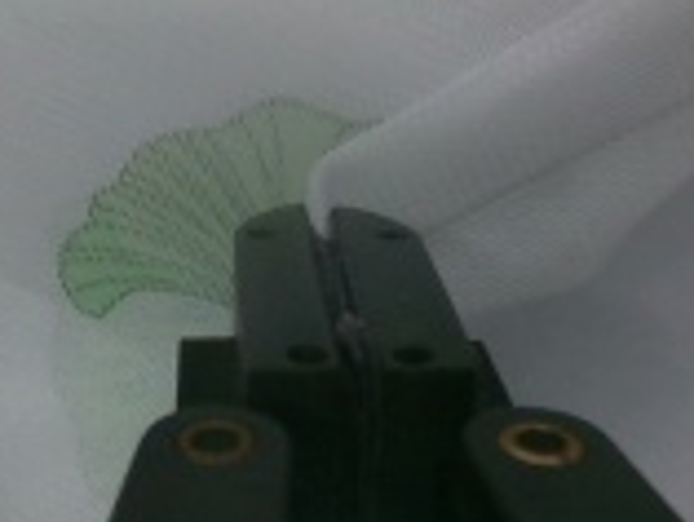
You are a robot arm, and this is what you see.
- measured depth of point 497,143: 12.4 centimeters
- measured depth of point 2,192: 14.9 centimeters
- lens-to-point 444,152 distance: 12.3 centimeters
- camera range to point 519,285: 13.2 centimeters
- distance camera to point 59,157: 14.9 centimeters
- point 59,157–point 444,152 distance: 6.4 centimeters
- distance between point 497,143 and point 585,205: 1.8 centimeters
- sensor-to-point 616,179 distance: 13.5 centimeters
